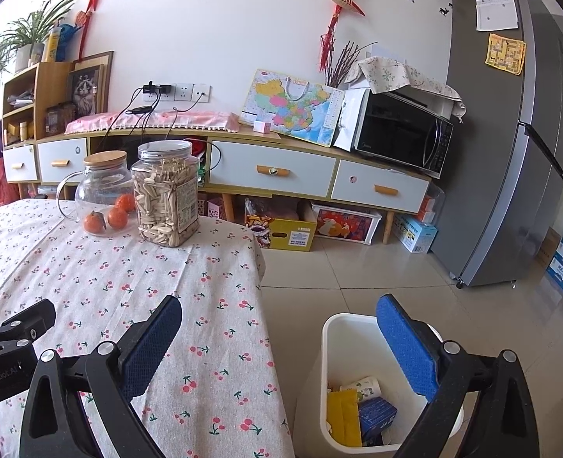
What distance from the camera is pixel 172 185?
31.0 cm

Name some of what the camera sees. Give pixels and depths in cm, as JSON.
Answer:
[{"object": "white trash bin", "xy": [358, 351], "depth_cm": 38.7}, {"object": "low cabinet", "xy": [273, 172], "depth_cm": 88.6}, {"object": "blue box", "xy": [376, 414], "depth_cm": 32.0}, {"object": "yellow packet", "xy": [344, 416], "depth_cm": 30.7}, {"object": "microwave", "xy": [401, 133], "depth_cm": 81.3}, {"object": "paper cup", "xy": [363, 387], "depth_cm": 39.5}]

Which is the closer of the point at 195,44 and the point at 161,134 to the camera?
the point at 161,134

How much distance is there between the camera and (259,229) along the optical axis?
3.007 ft

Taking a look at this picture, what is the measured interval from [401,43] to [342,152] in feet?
2.529

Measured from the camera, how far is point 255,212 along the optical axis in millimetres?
961

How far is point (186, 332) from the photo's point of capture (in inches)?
8.92

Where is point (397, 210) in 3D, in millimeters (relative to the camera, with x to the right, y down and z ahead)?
(540, -89, 1033)

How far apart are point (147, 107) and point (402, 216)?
1.385 m

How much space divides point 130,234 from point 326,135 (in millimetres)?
879

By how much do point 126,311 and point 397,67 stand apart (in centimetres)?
101.1

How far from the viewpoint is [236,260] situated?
365 mm

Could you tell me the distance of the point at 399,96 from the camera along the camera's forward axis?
0.751 m

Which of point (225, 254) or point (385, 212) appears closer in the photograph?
point (225, 254)

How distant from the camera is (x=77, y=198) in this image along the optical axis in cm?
30.6

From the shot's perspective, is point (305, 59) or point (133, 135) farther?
point (305, 59)

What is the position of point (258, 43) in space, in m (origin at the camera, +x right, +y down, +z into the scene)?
(-0.105, -0.850, 0.855)

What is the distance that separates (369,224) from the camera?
108.6 centimetres
